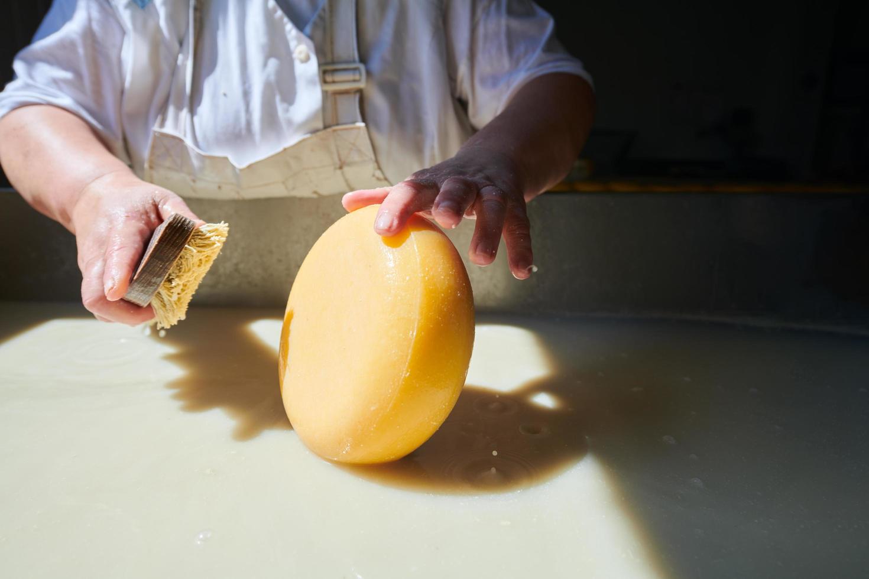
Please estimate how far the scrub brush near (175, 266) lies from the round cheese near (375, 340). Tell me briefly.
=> approx 10 inches
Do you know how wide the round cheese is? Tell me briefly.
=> Roughly 9 inches.
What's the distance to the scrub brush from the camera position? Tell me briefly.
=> Maybe 30 inches.
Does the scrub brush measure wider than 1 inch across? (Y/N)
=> Y
